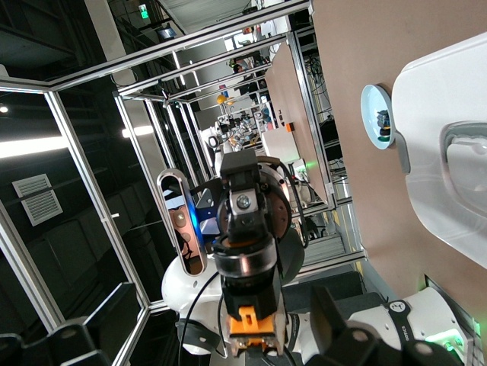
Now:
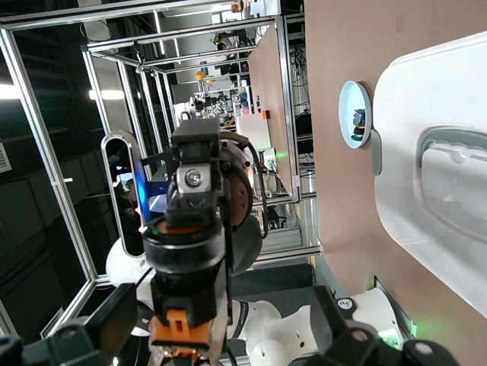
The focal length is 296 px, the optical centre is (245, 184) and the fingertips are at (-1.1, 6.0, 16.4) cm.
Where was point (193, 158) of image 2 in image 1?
[240, 186]
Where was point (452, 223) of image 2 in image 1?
out of view
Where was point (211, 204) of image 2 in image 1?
[261, 221]
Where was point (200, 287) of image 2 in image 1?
[262, 287]
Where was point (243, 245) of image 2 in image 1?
[287, 256]
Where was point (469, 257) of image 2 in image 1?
out of view
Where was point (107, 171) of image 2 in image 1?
[162, 203]
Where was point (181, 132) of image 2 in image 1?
[227, 165]
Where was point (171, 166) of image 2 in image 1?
[216, 193]
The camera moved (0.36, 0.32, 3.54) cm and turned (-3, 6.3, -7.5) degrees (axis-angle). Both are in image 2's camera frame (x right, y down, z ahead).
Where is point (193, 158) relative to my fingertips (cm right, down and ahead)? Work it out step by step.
Match in image 1: (240, 186)
Lens distortion: small
Without the rotation = (240, 186) rotated by (3, -6.3, 7.5) degrees = (208, 168)
Parallax in x = 208 − 193 = 15 px
Pixels from centre = 208 − 245 = -37 px
Depth = (focal length × move right − pixels from centre × move ahead) / parallax = (296 × 0.36 − (-37) × 3.54) / 15 = (106.56 − (-130.98)) / 15 = 237.54 / 15 = 15.8 cm
Right of the camera = (x − centre x) × depth / focal length = (193 − 245) × 15.8 / 296 = -2.8 cm
Down from the camera = (y − centre y) × depth / focal length = (158 − 184) × 15.8 / 296 = -1.4 cm
From the fingertips = (right, down, depth) − fingertips = (-2.8, -1.4, 15.8) − (-1.1, 6.0, 16.4) = (-1.7, -7.4, -0.6) cm
Between the fingers? no
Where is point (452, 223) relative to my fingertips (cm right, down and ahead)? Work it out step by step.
Match in image 1: out of view, so can't triangulate
Estimated depth ≈ 28.0 cm
Right of the camera ≈ 19.9 cm
Down from the camera ≈ 3.8 cm
From the fingertips = (right, down, depth) − fingertips = (19.9, 3.8, 28.0) − (-1.1, 6.0, 16.4) = (21.0, -2.2, 11.6) cm
Between the fingers? no
